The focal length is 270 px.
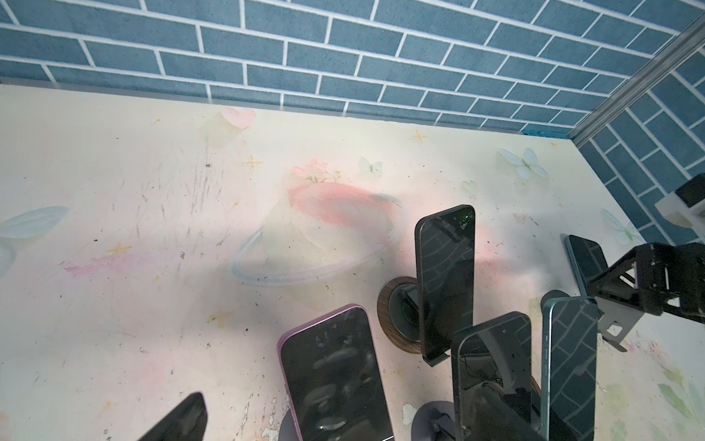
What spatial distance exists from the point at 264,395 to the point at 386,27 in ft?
1.685

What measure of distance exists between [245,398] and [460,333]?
0.213 meters

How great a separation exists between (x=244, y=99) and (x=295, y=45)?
129mm

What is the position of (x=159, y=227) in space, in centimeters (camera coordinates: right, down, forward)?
(-23.8, 0.9, 31.6)

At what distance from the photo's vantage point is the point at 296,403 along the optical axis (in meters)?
0.167

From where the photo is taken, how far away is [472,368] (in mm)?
188

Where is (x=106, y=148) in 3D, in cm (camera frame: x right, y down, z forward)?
(-33.2, -9.0, 35.3)

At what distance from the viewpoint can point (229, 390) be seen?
248mm

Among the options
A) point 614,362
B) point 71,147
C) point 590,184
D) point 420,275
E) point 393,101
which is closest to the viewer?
point 420,275

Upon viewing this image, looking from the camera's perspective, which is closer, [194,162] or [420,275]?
[420,275]

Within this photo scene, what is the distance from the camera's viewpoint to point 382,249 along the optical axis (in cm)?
39.2

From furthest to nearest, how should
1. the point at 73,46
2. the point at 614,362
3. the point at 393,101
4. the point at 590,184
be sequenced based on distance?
the point at 590,184, the point at 393,101, the point at 614,362, the point at 73,46

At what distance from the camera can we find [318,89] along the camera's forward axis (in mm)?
517

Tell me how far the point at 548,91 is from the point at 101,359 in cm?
86.7

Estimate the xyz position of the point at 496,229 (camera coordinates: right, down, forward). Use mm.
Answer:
(249, 18, 484)

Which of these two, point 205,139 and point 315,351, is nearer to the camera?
point 315,351

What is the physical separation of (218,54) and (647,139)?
2.926 feet

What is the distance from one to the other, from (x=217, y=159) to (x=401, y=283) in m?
0.313

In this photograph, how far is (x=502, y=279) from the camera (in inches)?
16.83

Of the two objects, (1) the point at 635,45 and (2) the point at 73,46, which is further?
(1) the point at 635,45

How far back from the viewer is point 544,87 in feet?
2.063

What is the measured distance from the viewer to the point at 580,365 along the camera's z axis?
0.265 metres

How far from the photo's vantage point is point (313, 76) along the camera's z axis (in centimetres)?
49.3
